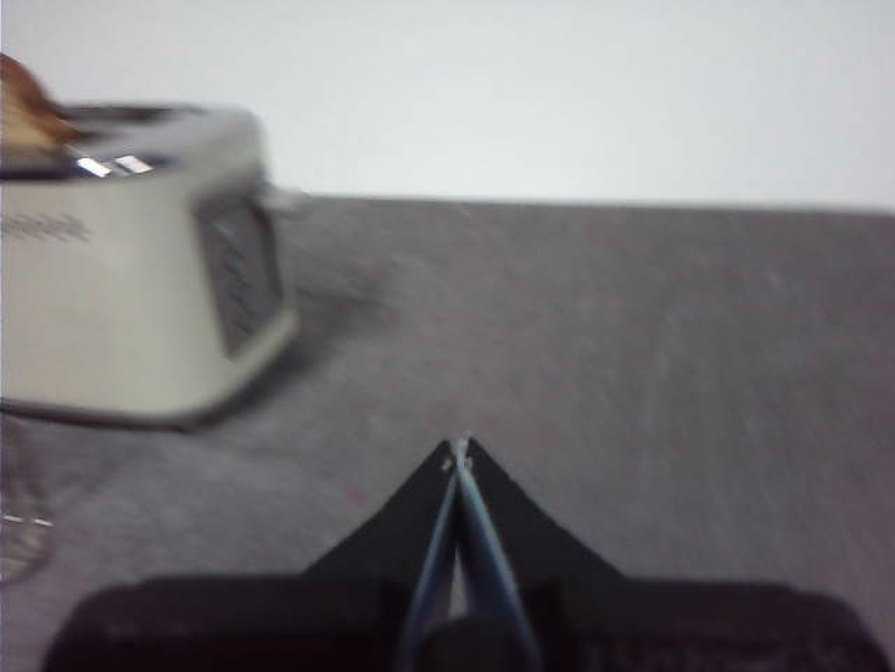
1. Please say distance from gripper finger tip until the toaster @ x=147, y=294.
11.5 inches
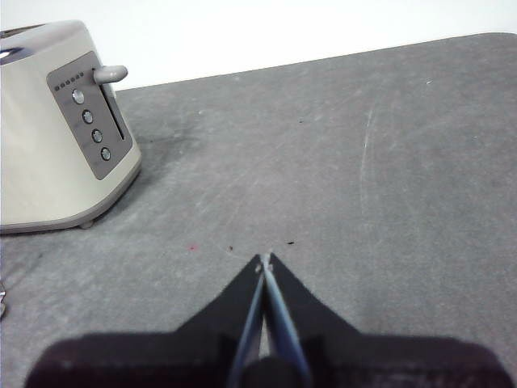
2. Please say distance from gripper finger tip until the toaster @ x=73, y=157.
11.4 inches
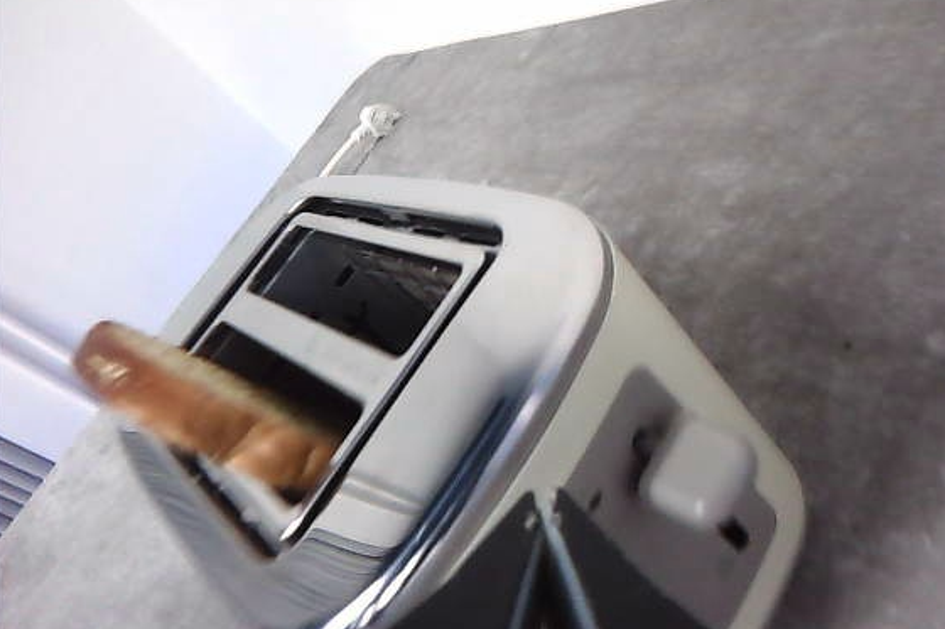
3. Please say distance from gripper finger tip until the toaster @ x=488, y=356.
3.4 inches
